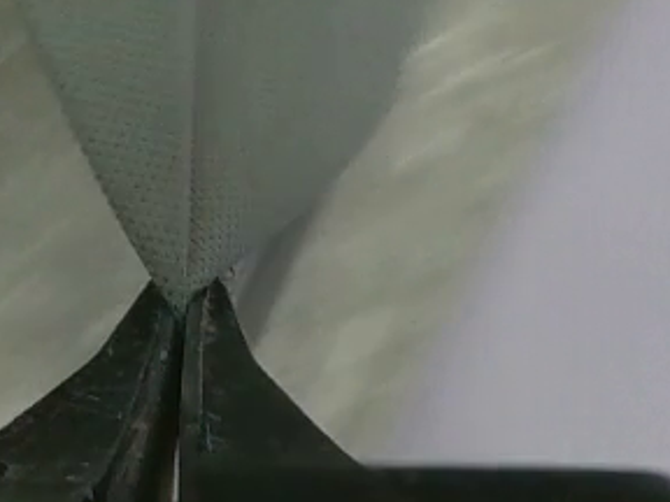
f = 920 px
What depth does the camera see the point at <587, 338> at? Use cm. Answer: It's roughly 47.2 centimetres from the lens.
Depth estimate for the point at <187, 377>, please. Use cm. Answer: It's 10.1 centimetres away.
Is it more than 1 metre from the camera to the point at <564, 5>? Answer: No.
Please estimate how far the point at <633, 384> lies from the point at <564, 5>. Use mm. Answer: It's about 281 millimetres.
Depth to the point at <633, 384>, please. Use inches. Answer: It's roughly 17.2 inches from the lens.
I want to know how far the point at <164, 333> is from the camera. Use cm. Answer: I'd estimate 11.6 centimetres.
